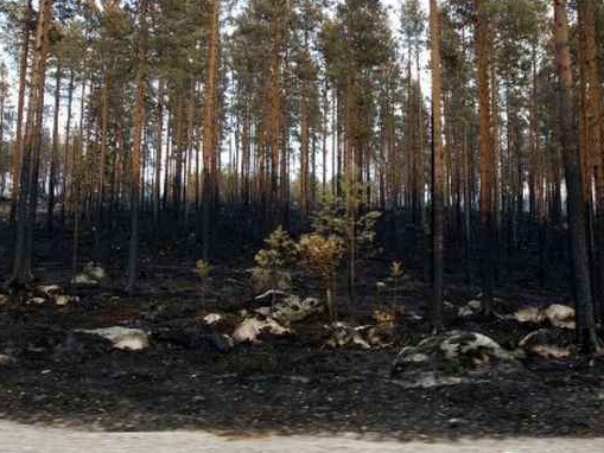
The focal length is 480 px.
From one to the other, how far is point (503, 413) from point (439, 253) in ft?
21.8

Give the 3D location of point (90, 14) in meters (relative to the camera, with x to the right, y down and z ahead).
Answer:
(-8.78, -8.87, 20.83)

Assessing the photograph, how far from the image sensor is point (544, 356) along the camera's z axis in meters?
9.55

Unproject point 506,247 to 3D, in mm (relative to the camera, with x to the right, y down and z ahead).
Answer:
(15390, 1570, 34830)

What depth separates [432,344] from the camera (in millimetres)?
8866

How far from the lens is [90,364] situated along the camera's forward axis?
9.18 metres

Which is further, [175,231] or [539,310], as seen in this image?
[175,231]

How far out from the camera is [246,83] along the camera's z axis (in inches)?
1437

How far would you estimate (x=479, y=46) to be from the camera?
14.9 m

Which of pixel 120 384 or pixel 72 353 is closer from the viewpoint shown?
pixel 120 384

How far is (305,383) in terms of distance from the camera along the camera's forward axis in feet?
26.2

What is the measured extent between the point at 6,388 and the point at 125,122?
32365mm

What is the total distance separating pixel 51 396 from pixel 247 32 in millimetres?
20744

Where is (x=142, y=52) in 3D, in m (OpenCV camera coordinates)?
(-5.97, -6.59, 18.68)

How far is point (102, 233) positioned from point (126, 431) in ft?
95.7

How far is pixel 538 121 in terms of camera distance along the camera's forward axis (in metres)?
28.9

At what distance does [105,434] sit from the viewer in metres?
5.38

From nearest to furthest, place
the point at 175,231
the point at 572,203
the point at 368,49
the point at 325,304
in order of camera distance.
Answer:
the point at 572,203 → the point at 325,304 → the point at 368,49 → the point at 175,231

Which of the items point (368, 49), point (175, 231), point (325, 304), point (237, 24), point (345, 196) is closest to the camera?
point (345, 196)

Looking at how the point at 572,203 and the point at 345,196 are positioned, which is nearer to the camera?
the point at 572,203

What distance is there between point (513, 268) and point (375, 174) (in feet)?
78.7

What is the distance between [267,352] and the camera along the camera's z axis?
10.5 m

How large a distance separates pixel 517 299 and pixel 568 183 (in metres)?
13.5
